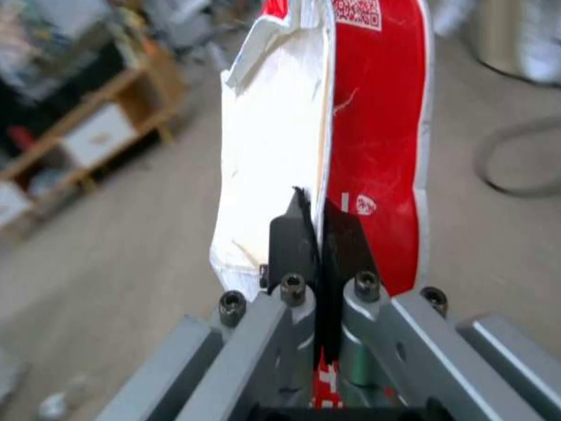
Prompt: Estimate how far from the lens the spot at 213,198 is. Answer in metres. Format: JSON
Response: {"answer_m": 1.187}

Prompt: What's the range from the camera to the spot at 192,273, in metres? Format: JSON
Response: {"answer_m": 0.942}

Prompt: Which is the closer of the two, the spot at 128,341 or the spot at 535,275? Format: JSON
Response: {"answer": "spot at 535,275"}

Prompt: Is the spot at 482,130 less than 1 m away from where the picture was taken? Format: JSON
Response: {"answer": true}

Prompt: Estimate the camera's range to the spot at 137,259. Answer in metres. Format: JSON
Response: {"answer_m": 1.193}

Prompt: What's the as-the-crow-flies distance from the spot at 73,48 to the spot at 192,273, in metres? Format: JSON
Response: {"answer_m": 2.835}

